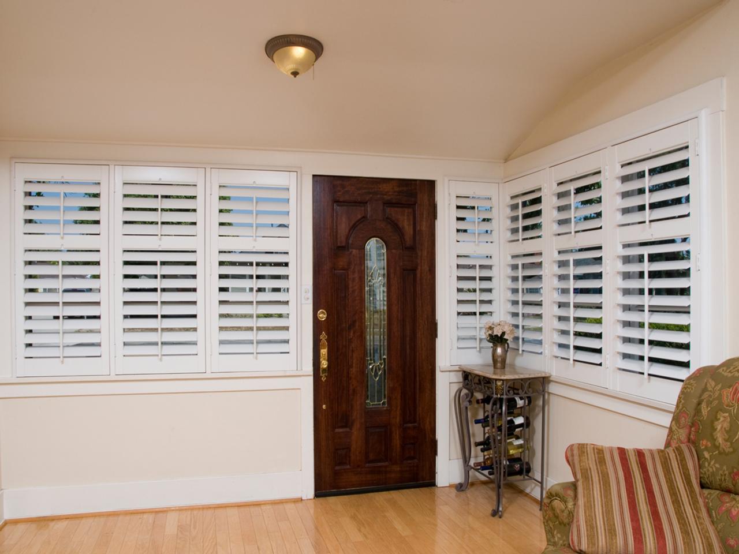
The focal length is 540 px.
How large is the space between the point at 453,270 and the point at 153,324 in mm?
2048

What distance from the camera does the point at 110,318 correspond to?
3402mm

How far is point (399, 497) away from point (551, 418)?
1.14m

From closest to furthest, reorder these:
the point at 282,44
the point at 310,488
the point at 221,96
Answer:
1. the point at 282,44
2. the point at 221,96
3. the point at 310,488

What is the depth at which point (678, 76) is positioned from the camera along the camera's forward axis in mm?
2549

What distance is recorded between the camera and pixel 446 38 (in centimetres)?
263

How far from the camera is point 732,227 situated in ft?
7.47

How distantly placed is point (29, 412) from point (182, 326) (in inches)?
41.1

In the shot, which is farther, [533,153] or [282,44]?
[533,153]

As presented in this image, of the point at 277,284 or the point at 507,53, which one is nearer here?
the point at 507,53

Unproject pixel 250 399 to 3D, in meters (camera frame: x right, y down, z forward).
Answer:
(-0.78, 0.81, 3.57)

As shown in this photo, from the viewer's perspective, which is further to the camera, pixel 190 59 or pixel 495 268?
pixel 495 268

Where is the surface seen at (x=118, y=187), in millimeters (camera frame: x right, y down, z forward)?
(-1592, -566, 3434)

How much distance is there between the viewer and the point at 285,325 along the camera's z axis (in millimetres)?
3609

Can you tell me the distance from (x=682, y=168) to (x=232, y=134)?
2534 mm

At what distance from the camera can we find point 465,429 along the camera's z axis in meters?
3.83

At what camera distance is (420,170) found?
12.7 feet

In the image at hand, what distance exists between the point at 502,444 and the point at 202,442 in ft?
6.28

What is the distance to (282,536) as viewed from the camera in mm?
3047

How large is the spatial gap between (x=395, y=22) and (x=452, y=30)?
287 millimetres

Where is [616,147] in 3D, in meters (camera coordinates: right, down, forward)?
(1.31, -0.69, 2.86)

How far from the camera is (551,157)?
343 centimetres

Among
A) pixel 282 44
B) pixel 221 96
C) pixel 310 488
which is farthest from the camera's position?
pixel 310 488
